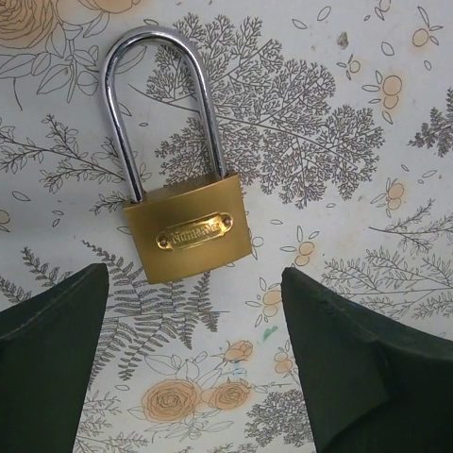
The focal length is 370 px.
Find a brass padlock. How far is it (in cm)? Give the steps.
Pixel: (188, 226)
Edge pixels: (130, 31), (204, 271)
Span in pixels = √((204 - 130)² + (271 - 31)²) = 251 px
Physical span ≈ 11.3 cm
Depth = focal length · physical span / span in pixels = 370 · 11.3 / 251 = 16.7 cm
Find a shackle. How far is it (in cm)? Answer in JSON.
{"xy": [162, 35], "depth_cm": 15.2}
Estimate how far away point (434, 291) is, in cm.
25.3
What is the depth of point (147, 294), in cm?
20.8
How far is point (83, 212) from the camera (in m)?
0.180
